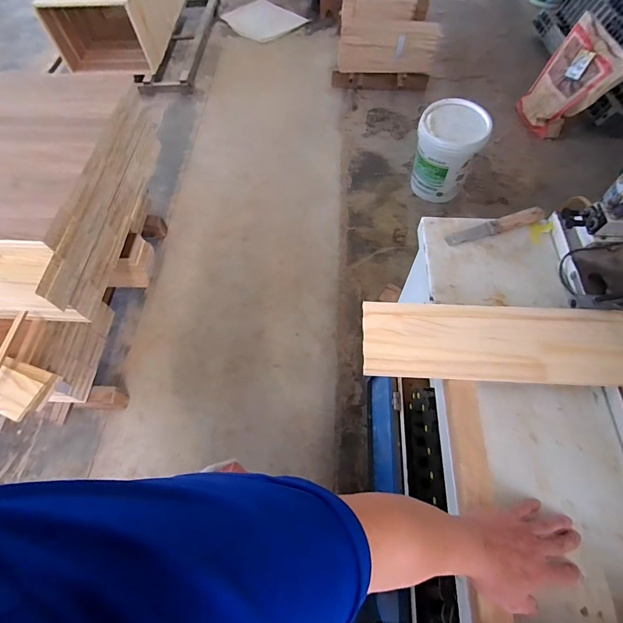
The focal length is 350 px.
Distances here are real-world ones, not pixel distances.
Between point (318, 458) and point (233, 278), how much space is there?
0.87 m

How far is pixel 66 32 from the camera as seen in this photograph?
201.3 cm

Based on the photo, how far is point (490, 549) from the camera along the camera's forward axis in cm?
39.6

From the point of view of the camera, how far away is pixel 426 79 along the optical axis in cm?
202.7

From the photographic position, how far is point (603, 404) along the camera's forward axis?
529 mm

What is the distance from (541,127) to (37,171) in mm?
2291

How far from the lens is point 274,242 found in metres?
1.73

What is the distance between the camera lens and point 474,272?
2.100ft

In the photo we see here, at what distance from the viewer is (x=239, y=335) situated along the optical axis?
1.51 meters

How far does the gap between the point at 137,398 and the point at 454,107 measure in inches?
71.89

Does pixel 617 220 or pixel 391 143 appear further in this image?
pixel 391 143

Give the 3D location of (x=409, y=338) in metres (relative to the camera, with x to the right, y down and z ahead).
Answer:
(0.155, 0.042, 0.549)

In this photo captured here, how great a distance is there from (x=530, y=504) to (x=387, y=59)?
2.28 meters

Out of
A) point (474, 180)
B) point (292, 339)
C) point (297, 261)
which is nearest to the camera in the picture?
point (292, 339)

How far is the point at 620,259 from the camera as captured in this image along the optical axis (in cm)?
62.1

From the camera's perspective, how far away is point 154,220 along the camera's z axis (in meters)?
1.60

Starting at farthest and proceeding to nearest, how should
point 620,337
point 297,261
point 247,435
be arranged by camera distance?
point 297,261 → point 247,435 → point 620,337

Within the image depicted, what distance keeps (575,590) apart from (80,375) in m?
1.36

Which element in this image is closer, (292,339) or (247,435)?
(247,435)

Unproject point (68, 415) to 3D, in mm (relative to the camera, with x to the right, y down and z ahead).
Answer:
(-876, 375, 1257)

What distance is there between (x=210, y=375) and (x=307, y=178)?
1.18 m

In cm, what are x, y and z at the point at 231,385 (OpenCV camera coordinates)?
(-32.2, 29.8, 140.4)

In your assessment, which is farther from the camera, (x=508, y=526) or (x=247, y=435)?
(x=247, y=435)
